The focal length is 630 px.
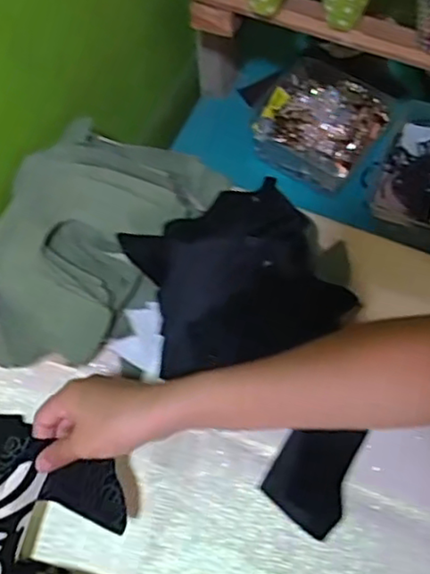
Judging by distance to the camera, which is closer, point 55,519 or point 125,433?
point 125,433

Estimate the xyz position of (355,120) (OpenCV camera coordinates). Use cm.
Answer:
(18.5, -22.0, 80.1)

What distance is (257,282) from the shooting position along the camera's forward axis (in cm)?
57.6

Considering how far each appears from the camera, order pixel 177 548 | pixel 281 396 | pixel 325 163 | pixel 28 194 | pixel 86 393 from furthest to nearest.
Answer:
1. pixel 325 163
2. pixel 28 194
3. pixel 177 548
4. pixel 86 393
5. pixel 281 396

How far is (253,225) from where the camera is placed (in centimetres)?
59.5

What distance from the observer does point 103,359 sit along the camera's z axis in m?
0.617

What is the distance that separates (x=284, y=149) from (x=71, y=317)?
0.371m

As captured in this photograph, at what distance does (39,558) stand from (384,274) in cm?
38.5

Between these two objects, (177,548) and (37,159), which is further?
(37,159)

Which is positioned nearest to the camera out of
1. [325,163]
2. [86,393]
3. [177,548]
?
[86,393]

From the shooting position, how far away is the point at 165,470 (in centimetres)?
56.4

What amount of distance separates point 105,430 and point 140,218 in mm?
213

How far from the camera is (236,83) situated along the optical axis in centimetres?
94.4

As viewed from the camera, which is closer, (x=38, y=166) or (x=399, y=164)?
(x=38, y=166)

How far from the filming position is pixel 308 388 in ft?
1.396

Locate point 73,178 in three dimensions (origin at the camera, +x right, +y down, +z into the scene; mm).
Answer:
(-131, -103, 596)

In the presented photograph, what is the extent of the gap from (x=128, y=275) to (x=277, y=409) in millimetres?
217

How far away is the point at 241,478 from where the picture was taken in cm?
56.0

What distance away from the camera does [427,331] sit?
39.8 centimetres

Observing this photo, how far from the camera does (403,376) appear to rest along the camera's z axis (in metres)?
0.397

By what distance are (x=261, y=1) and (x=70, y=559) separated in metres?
0.539

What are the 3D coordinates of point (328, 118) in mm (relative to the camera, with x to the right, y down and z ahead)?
(150, -223, 805)

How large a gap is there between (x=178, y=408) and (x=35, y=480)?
137 mm
